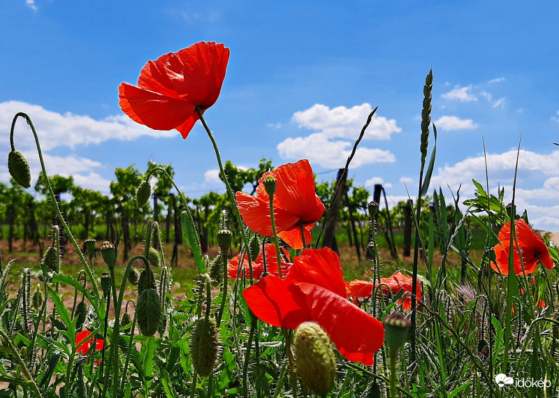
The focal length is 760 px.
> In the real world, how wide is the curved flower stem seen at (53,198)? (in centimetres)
0.2cm.
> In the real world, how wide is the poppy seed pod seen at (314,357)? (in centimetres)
1.1cm.
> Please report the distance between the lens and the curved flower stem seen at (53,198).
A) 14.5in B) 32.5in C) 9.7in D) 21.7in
A)
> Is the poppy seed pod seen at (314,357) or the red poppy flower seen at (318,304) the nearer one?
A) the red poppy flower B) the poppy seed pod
B)
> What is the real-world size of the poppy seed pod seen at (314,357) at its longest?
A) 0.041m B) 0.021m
B)
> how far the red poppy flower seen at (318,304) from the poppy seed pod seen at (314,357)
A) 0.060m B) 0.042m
B)
